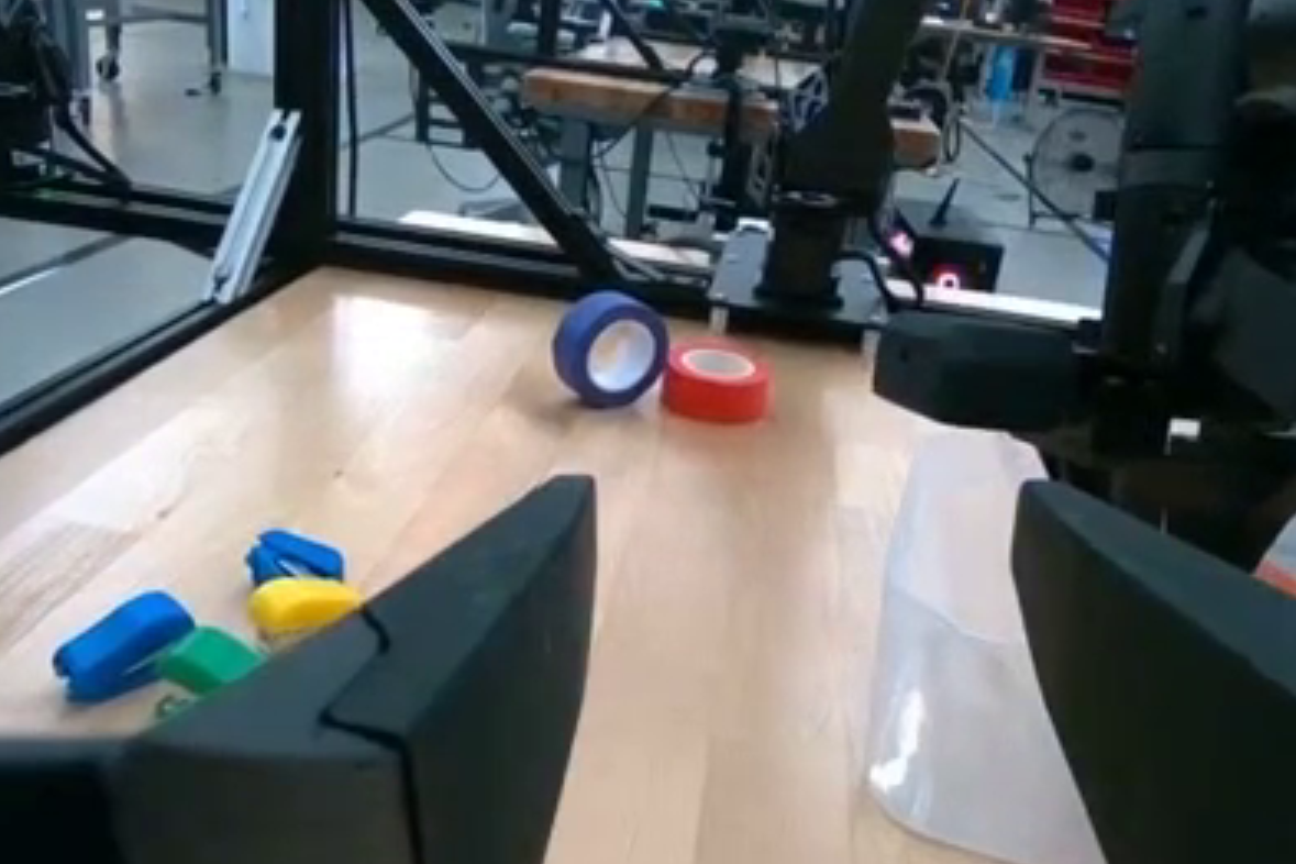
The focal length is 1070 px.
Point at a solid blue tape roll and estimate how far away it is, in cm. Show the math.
Pixel: (608, 338)
Edges: (559, 326), (656, 375)
Apparent span = sqrt((656 - 559)^2 + (375 - 326)^2) = 109 px
Actual span ≈ 6.0 cm
Depth = focal length * actual span / apparent span = 1070 * 6.0 / 109 = 58.9 cm
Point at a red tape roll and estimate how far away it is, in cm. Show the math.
Pixel: (717, 384)
Edges: (664, 377), (768, 390)
Apparent span = sqrt((768 - 664)^2 + (390 - 377)^2) = 105 px
Actual span ≈ 6.0 cm
Depth = focal length * actual span / apparent span = 1070 * 6.0 / 105 = 61.1 cm
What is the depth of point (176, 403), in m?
0.538
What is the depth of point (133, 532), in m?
0.426
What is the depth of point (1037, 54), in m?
4.214
